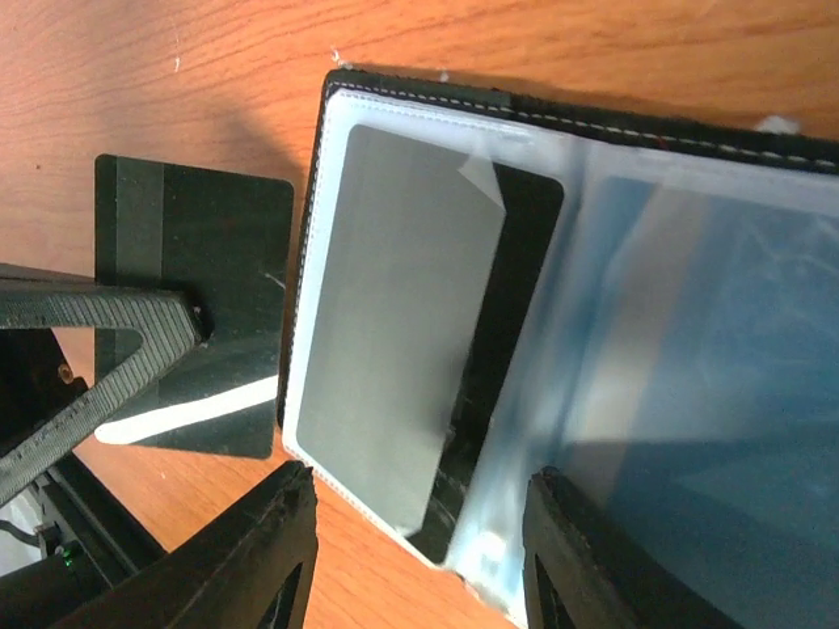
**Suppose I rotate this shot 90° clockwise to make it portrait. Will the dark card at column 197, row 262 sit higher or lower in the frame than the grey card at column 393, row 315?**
higher

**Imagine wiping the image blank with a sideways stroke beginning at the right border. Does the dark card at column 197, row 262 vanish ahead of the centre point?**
no

